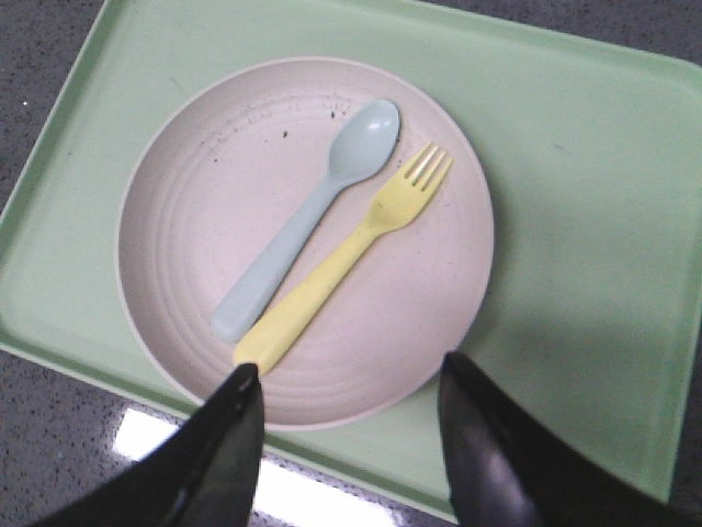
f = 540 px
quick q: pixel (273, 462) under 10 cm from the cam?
no
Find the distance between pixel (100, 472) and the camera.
~29.1 cm
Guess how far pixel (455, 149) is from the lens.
~28.5 cm
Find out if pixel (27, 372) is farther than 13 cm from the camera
yes
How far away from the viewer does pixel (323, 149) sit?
~31.5 cm
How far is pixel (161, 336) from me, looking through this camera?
~28.2 cm
